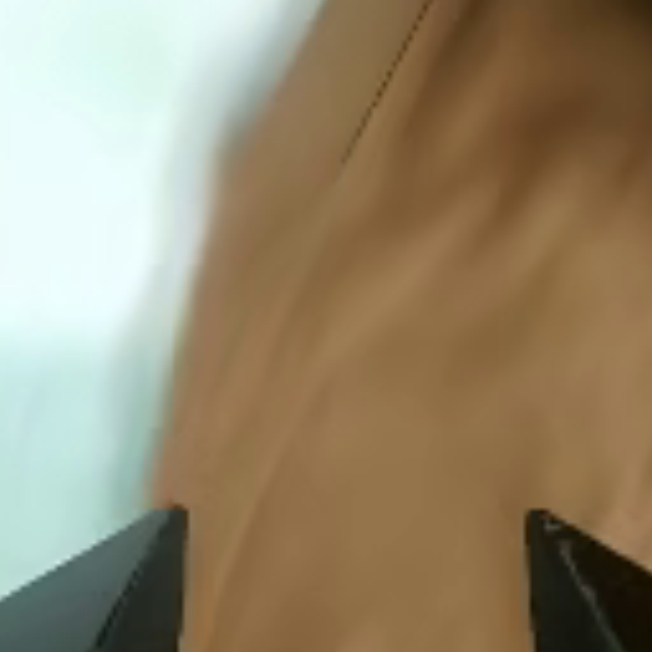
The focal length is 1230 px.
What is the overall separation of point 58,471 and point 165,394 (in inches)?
1.16

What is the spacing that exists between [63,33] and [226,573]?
0.130m

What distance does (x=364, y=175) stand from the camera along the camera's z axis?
0.294 metres

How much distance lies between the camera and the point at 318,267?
0.291m

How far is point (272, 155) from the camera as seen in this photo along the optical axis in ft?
0.910

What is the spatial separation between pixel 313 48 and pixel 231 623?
0.138 meters

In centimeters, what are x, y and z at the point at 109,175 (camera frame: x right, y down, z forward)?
(-4.6, -3.2, 26.2)

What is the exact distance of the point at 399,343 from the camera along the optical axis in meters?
0.301

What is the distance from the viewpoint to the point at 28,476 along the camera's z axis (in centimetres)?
26.8

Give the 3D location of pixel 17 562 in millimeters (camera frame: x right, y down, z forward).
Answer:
(-68, 52, 271)

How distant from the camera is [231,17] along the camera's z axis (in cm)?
26.7

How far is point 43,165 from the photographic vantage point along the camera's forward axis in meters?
0.256

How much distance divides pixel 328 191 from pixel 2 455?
9.6 centimetres

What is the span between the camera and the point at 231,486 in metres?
0.290

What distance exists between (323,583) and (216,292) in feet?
0.265

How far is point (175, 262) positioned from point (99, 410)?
0.037m

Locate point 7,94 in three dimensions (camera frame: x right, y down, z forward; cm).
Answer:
(-6.3, -4.6, 24.8)

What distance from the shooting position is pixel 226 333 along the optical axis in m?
0.283
